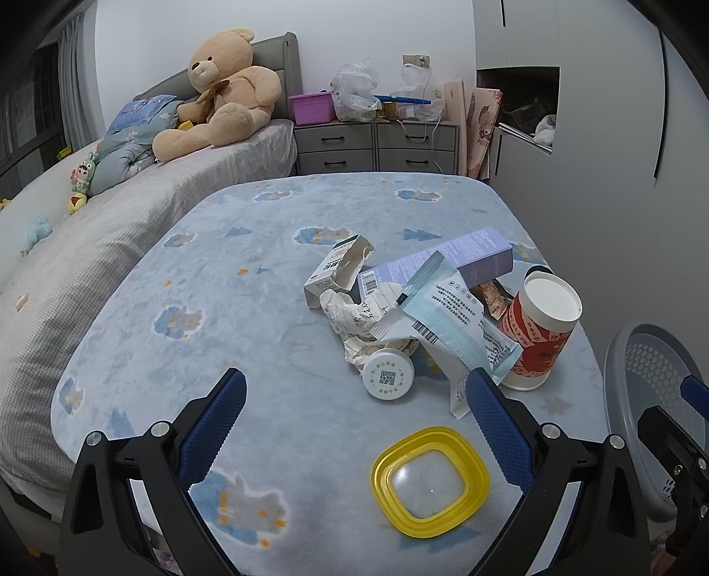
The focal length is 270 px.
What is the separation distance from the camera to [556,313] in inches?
5.94

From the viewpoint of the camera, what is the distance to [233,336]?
26.2cm

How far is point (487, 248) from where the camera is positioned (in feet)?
0.753

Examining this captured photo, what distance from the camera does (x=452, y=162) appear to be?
1357 millimetres

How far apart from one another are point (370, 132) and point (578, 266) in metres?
1.209

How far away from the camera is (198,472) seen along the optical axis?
0.207 ft

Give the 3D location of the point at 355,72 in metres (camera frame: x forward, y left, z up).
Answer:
(1.021, 0.008, 1.171)

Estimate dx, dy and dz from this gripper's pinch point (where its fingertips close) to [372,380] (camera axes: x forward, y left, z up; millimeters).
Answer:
(68, -12, -23)

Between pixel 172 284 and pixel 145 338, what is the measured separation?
10.3cm

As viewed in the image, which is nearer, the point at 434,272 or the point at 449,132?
the point at 434,272

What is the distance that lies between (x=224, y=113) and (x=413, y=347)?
3.643ft

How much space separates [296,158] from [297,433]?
59.87 inches

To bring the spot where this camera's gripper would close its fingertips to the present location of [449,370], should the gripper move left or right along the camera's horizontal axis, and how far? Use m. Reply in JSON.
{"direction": "right", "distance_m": 0.066}

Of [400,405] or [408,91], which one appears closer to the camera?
[400,405]

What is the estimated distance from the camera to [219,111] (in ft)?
2.573

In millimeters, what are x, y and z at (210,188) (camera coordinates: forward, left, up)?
(703, 451, 354)

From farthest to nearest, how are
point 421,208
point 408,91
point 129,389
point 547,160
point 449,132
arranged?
point 449,132 → point 408,91 → point 547,160 → point 421,208 → point 129,389

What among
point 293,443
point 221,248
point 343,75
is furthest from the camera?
point 343,75

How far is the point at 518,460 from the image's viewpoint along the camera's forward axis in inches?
2.43

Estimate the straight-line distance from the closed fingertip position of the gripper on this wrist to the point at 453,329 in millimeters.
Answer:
76

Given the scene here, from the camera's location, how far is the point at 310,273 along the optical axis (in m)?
0.326

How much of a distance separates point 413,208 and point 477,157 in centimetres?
128.1

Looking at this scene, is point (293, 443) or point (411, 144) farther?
point (411, 144)

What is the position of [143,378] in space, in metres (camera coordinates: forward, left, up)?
(0.224, 0.232, -0.082)

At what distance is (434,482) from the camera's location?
15.4 cm

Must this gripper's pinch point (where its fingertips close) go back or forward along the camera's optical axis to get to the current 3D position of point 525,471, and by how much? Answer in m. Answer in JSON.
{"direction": "back", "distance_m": 0.074}

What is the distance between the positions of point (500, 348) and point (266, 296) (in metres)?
0.245
